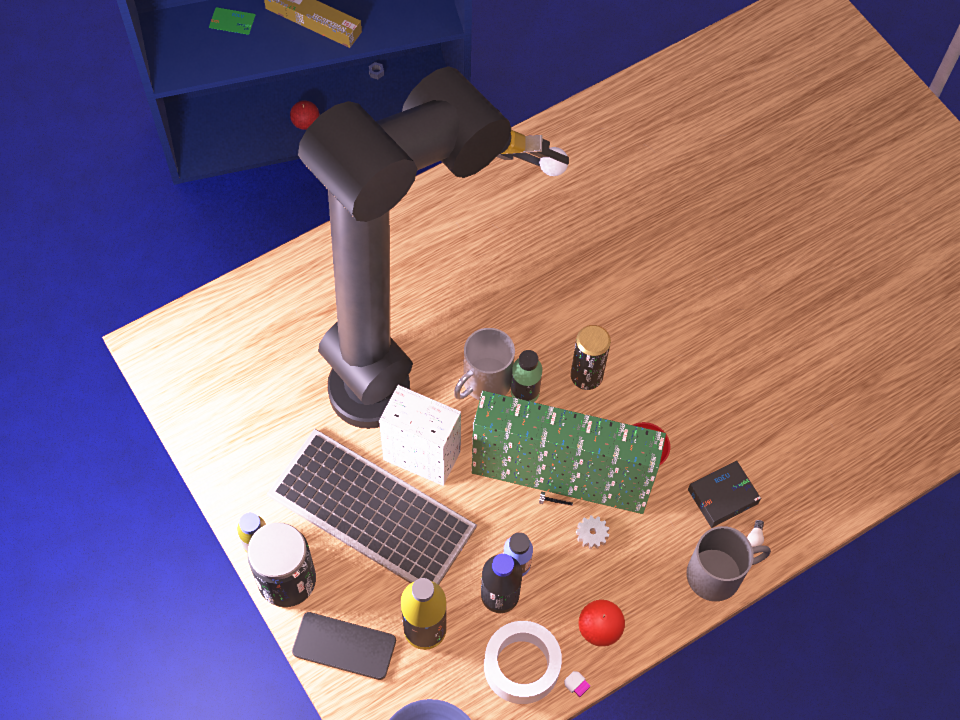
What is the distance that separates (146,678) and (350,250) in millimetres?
1253

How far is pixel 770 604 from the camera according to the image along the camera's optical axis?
289.4 centimetres

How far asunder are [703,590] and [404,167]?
833mm

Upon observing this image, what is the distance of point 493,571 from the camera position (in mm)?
2111

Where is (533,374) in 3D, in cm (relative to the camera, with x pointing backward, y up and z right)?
(-228.4, -2.2, 8.3)

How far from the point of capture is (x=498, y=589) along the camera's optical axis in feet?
6.961

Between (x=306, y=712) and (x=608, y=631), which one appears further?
(x=306, y=712)

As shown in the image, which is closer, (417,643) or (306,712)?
(417,643)

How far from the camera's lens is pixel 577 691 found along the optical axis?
84.79 inches

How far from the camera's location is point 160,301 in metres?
3.163

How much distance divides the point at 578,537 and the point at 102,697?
3.537ft

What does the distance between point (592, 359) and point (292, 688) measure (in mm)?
974

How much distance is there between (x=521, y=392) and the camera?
2329 mm

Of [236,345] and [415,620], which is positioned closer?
[415,620]

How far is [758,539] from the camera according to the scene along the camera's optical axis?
225.0cm

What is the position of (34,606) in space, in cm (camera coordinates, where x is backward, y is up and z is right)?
(-286.7, -47.7, -86.2)

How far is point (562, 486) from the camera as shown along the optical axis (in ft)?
7.444

